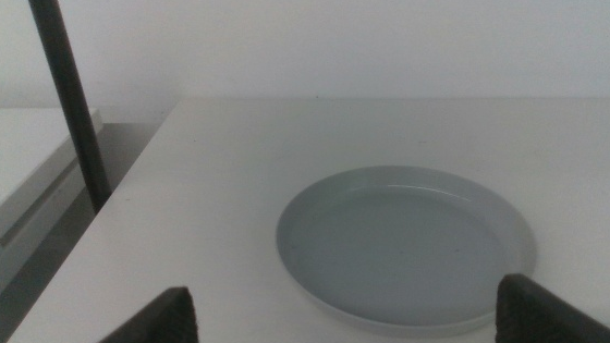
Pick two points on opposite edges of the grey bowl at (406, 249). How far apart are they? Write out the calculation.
True size ≈ 18.8 cm
Opposite edges: (276, 236), (535, 257)
Apparent size = sqrt((535 - 276)^2 + (257 - 236)^2) = 260 px
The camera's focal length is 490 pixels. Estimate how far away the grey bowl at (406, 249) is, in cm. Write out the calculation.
Distance from the camera = focal length * true size / apparent size = 490 * 18.8 / 260 = 35.4 cm
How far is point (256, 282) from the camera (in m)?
0.348
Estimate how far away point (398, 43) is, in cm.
59.7
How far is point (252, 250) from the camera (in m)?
0.378
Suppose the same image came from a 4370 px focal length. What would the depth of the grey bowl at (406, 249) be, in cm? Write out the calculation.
Distance from the camera = focal length * true size / apparent size = 4370 * 18.8 / 260 = 316.0 cm
